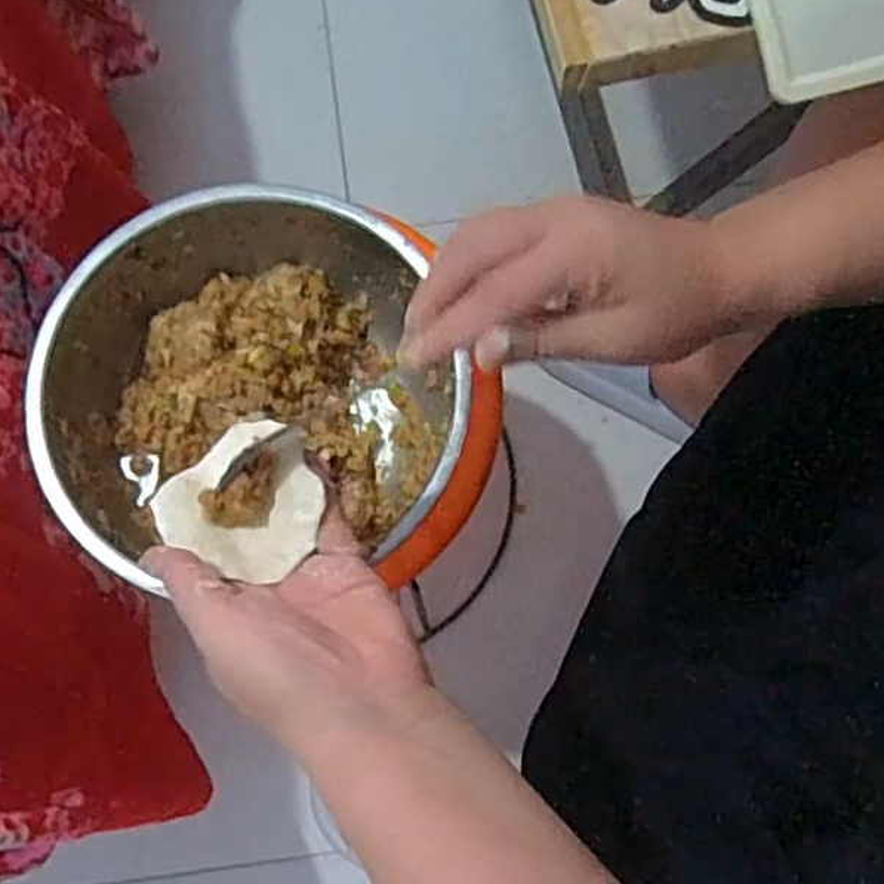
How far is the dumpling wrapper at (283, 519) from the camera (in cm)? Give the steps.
Endpoints: (163, 544), (299, 432)
Actual size ≈ 7.6 cm
Size in pixels = sqrt((299 - 163)^2 + (544 - 432)^2) = 176 px
Focal length ≈ 840 px
Distance from the camera = focal length * actual size / size in pixels = 840 * 7.6 / 176 = 36.3 cm
